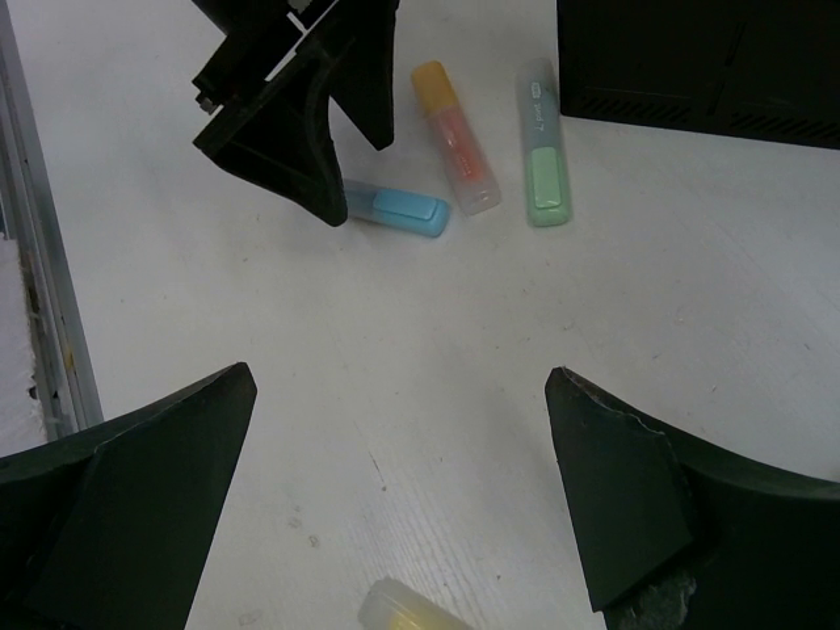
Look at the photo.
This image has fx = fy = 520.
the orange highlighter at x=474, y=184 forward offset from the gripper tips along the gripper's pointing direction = 0.181 metres.
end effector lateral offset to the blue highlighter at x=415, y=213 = Right: 0.002 metres.
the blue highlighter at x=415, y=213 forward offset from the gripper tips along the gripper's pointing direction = 0.167 metres.
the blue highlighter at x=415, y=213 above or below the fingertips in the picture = Above.
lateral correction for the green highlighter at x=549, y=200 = Right.
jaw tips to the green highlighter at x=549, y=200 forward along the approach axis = 0.157 metres.
